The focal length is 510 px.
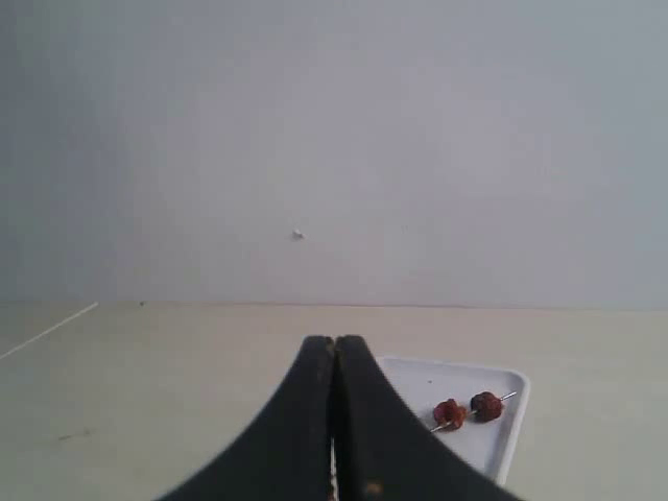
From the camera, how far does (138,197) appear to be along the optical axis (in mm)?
940

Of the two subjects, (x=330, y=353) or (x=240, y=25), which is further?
(x=240, y=25)

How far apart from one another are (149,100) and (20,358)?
0.477 meters

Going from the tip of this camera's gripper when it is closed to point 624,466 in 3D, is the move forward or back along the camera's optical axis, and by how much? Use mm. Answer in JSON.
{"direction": "forward", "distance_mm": 294}

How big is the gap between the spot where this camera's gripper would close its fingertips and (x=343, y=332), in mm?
625

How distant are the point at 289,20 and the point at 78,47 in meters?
0.416

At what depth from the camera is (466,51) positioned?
0.618 metres

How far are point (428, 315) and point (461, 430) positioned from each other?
254mm

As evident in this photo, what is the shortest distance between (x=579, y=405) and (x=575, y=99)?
331mm

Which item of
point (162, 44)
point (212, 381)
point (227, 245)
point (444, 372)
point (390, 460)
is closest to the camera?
point (390, 460)

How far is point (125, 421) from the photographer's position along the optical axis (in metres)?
0.624

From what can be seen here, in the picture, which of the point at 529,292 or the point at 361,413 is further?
the point at 529,292

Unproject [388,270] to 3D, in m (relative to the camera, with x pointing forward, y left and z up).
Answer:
(0.771, -0.085, -0.061)

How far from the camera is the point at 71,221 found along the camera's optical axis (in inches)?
41.08

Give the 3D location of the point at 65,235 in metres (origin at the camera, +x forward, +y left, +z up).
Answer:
(1.067, 0.549, -0.011)

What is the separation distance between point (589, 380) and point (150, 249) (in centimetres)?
75.8

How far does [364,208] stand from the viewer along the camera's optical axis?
75.1 centimetres

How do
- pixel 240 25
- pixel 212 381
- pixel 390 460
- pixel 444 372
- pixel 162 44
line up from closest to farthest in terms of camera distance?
pixel 390 460 → pixel 444 372 → pixel 212 381 → pixel 240 25 → pixel 162 44

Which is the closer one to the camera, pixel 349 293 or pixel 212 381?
pixel 212 381

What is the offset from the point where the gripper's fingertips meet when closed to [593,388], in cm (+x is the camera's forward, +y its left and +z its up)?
(39.4, -25.9, -12.5)

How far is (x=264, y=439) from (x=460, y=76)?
62.0 cm

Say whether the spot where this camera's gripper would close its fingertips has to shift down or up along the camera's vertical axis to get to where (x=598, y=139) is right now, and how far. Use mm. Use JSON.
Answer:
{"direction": "up", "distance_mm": 135}

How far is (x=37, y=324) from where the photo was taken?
1.007m

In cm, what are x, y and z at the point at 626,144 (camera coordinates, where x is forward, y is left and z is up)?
(58.1, -32.9, 9.6)

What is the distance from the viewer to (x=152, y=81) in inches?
33.02

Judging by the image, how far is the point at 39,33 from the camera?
913 millimetres

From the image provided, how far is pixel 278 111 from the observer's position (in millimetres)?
757
